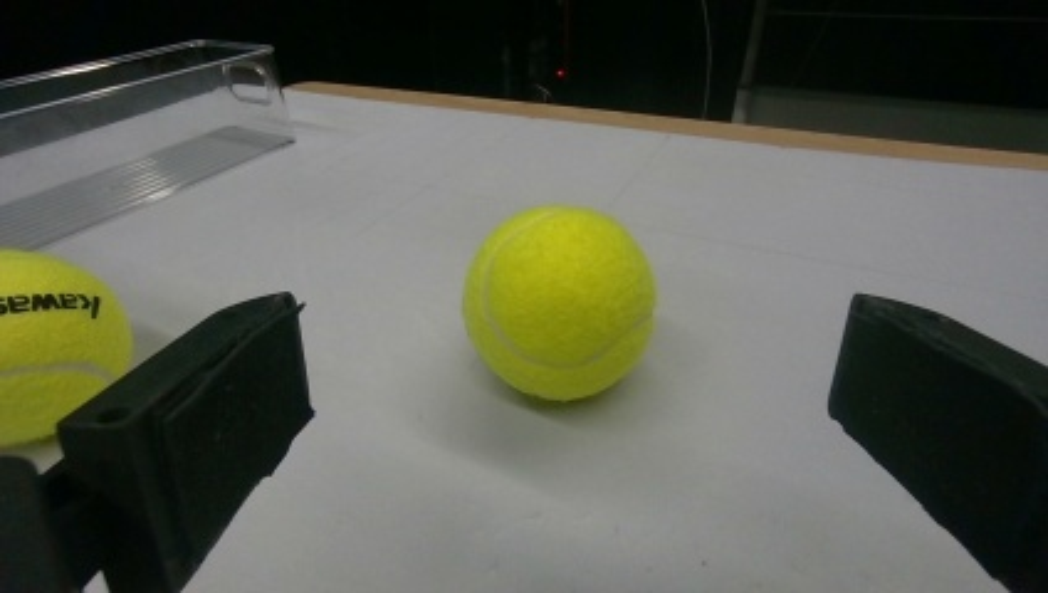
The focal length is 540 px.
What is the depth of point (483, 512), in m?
0.16
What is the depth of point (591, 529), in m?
0.16
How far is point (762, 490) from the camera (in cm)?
16.4
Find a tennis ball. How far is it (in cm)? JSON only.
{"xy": [557, 295], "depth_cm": 15.5}
